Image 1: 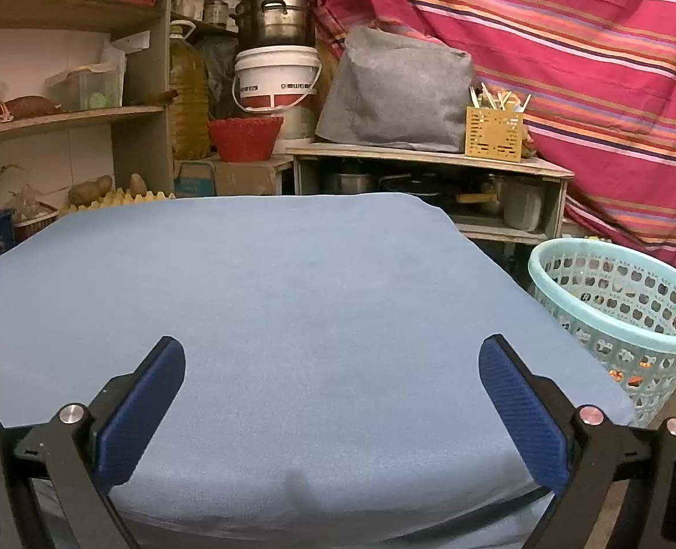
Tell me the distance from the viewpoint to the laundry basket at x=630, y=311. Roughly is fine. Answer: 38 cm
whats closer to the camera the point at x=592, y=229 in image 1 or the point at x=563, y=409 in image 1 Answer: the point at x=563, y=409 in image 1
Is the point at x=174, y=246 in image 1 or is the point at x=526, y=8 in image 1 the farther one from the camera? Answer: the point at x=526, y=8 in image 1
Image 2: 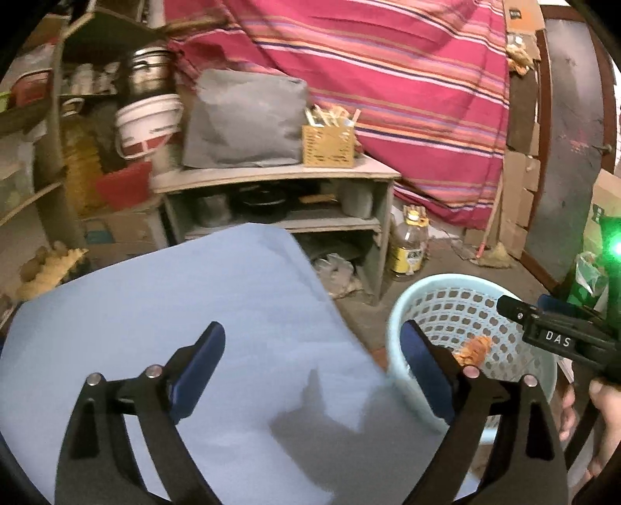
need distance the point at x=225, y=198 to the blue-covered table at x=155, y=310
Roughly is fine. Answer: 60 cm
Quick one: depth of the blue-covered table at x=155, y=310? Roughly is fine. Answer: 29 cm
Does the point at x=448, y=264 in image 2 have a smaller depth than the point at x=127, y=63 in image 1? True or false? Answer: false
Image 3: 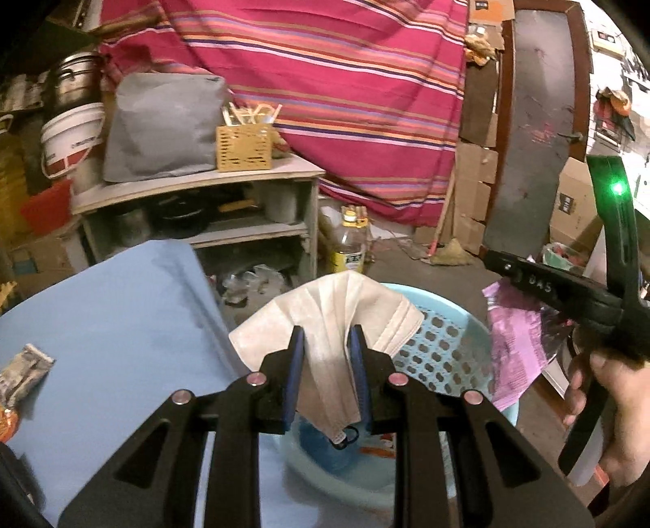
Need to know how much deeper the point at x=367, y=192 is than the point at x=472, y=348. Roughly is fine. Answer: 95 cm
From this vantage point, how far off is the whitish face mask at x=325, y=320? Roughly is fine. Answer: 13 cm
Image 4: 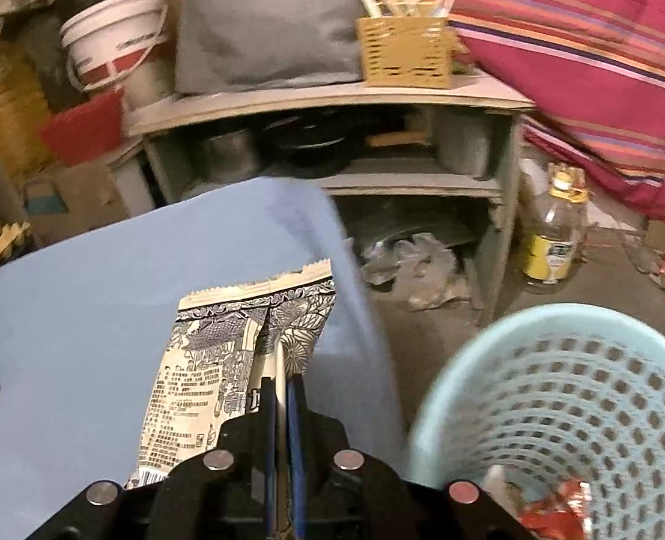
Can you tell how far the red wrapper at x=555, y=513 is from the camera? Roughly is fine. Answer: 25 cm
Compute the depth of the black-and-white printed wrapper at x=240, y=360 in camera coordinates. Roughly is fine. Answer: 14 cm
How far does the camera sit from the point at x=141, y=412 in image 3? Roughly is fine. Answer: 15 cm
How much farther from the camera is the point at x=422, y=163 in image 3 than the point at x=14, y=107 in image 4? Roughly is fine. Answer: 58 cm
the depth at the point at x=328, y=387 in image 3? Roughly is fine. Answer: 11 cm
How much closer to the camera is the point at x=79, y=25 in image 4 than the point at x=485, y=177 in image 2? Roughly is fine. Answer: 49 cm
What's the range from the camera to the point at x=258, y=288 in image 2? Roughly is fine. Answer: 33 cm
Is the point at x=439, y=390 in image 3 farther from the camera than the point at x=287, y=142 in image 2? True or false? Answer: false
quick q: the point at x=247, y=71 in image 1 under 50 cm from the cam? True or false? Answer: false
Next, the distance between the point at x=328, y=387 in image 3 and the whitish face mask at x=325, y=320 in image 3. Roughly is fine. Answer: 3 cm
